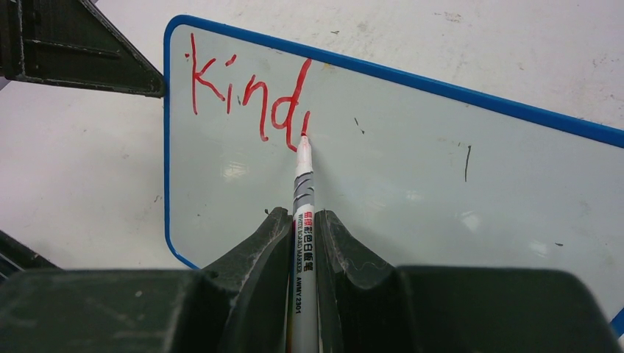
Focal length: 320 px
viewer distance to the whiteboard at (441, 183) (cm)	16.4
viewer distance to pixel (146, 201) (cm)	36.0
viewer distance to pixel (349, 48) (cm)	42.8
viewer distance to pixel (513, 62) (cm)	38.2
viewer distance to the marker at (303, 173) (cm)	16.3
